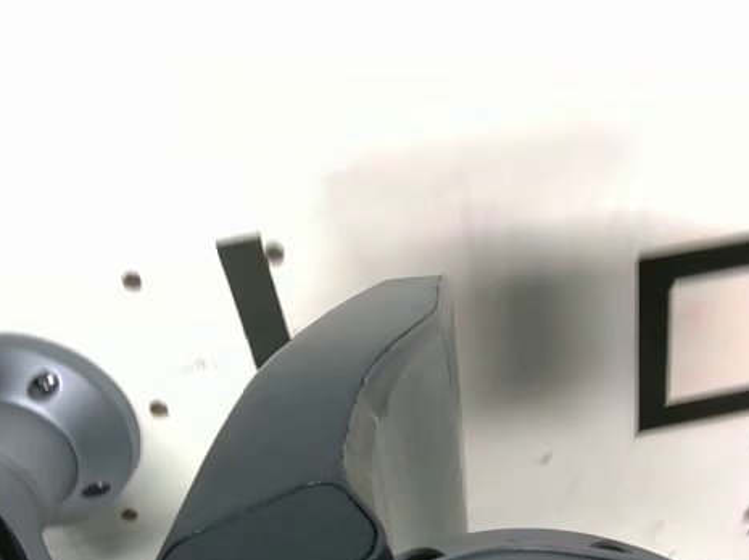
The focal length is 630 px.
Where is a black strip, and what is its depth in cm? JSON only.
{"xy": [244, 259], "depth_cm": 28.0}
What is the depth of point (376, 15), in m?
0.24
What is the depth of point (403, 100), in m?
0.26
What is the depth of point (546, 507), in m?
0.37
